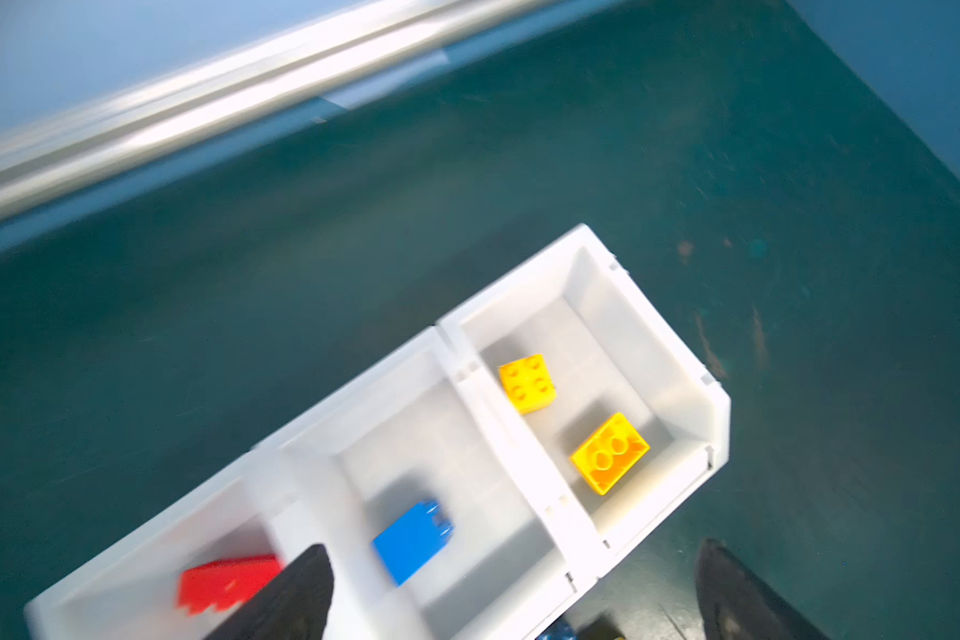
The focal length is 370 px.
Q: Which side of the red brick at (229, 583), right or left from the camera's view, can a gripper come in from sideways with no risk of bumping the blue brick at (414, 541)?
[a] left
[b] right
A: [a] left
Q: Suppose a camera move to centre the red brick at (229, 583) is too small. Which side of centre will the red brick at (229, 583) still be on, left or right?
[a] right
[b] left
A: [b] left
